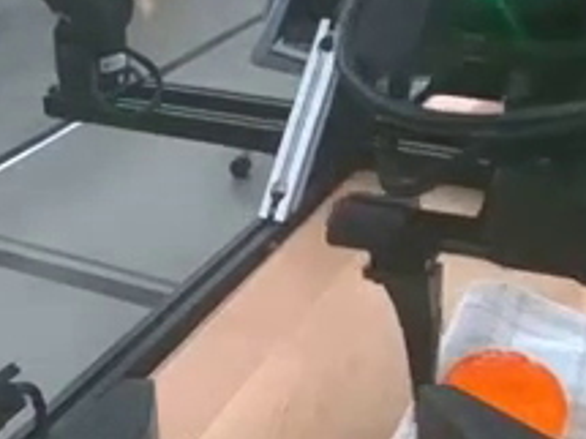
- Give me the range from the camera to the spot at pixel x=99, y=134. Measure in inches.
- Around 124.6 in.
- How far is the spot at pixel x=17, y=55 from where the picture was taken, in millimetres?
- Its depth is about 4019 mm.
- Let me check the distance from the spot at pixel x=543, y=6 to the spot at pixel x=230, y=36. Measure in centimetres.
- Estimated: 351.2 cm.
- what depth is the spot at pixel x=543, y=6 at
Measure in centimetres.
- I'd estimate 33.8 cm.
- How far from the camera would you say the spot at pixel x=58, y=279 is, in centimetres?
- The spot at pixel x=58, y=279 sits about 219.5 cm away.
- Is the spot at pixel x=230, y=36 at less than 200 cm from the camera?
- No
